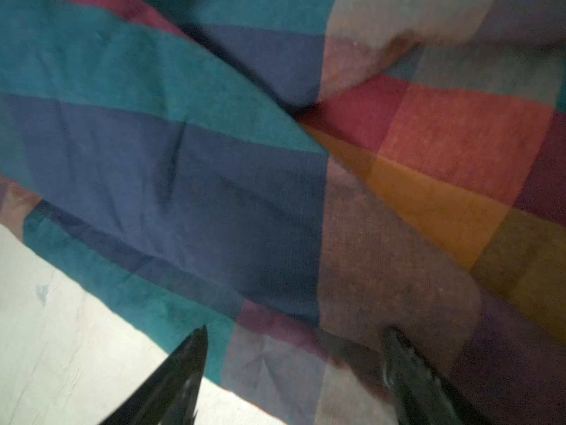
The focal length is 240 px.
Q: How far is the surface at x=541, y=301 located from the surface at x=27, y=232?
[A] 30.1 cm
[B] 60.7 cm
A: [A]
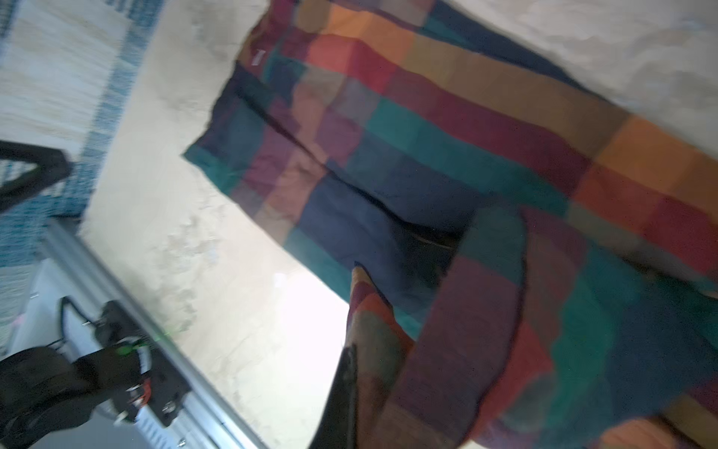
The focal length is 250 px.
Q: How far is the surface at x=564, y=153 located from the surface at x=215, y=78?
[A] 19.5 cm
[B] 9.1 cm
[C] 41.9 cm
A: [C]
